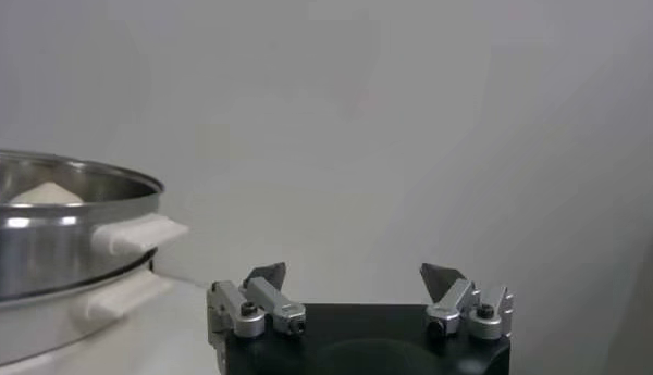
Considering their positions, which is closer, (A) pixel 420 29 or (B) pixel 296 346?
(B) pixel 296 346

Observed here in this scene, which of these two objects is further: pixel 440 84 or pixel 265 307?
pixel 440 84

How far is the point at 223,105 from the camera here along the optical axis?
2.145 ft

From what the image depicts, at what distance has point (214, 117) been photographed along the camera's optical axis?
0.659 metres

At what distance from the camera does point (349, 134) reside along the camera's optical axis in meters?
0.623

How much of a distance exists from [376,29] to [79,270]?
53.1 cm

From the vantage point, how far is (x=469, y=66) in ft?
1.884

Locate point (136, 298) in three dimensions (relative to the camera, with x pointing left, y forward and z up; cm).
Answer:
(18.1, 34.4, -10.6)

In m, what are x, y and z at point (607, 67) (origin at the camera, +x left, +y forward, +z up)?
(-0.435, 0.531, 0.185)

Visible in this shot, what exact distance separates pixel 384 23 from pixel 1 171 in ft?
1.926

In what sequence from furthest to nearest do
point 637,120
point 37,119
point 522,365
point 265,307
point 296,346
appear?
point 37,119
point 522,365
point 637,120
point 265,307
point 296,346

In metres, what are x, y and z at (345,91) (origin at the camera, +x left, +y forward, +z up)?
(-0.033, 0.617, 0.166)

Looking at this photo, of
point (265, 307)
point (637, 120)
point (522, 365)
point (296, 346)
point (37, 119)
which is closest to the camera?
point (296, 346)

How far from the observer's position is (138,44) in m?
0.664

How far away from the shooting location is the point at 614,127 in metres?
0.540

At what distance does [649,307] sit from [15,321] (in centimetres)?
82.8

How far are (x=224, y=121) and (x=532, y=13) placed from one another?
543mm

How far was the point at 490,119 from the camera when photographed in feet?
1.890

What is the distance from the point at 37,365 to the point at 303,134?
0.459 meters

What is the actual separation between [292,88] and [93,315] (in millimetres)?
450

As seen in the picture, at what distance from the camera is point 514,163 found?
0.577 meters

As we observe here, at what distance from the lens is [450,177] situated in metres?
0.601

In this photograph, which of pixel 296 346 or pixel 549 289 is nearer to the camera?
pixel 296 346
